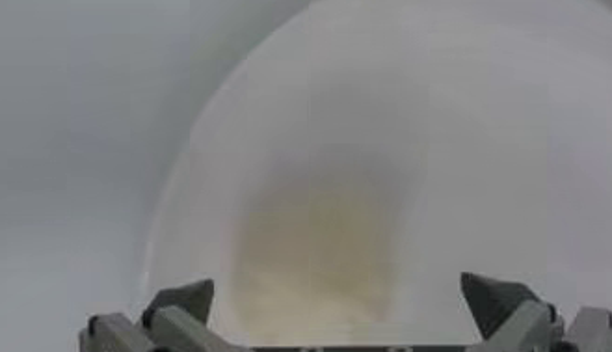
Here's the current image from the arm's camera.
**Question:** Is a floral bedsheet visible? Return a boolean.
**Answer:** False

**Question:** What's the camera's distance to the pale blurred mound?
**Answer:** About 11.8 in

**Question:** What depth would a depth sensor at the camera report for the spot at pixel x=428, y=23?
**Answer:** About 11.3 in

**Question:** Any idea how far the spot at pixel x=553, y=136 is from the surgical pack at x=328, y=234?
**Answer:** Surgical pack not visible

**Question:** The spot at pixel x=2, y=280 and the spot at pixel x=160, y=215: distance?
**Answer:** About 3.2 in

